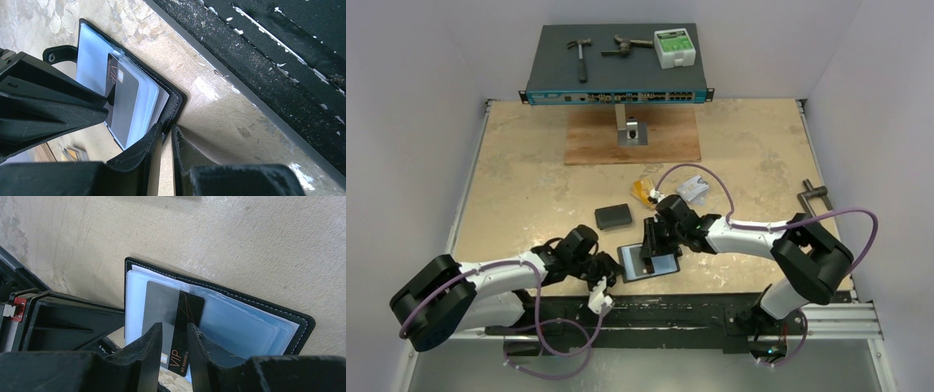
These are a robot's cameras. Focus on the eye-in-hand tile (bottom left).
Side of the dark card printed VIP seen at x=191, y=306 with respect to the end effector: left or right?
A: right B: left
A
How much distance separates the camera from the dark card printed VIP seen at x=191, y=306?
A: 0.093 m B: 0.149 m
B
